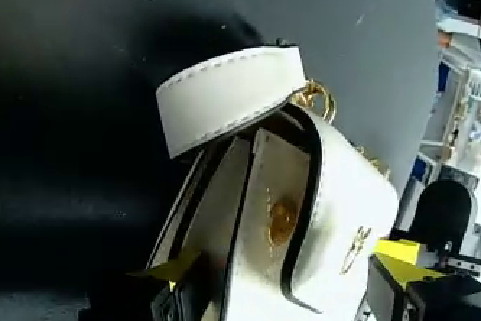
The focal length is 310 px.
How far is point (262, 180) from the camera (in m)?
0.099
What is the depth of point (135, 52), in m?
0.076
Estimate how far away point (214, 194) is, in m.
0.106
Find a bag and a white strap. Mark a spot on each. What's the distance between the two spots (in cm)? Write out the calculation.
Bag: at (285, 204), depth ≈ 10.0 cm
White strap: at (224, 91), depth ≈ 8.0 cm
Offset across the image ≈ 3.7 cm
Depth offset = 10.0 − 8.0 = 2.0 cm
Distance = √(offset across the image² + depth offset²) = √(3.7² + 2.0²) = 4.2 cm
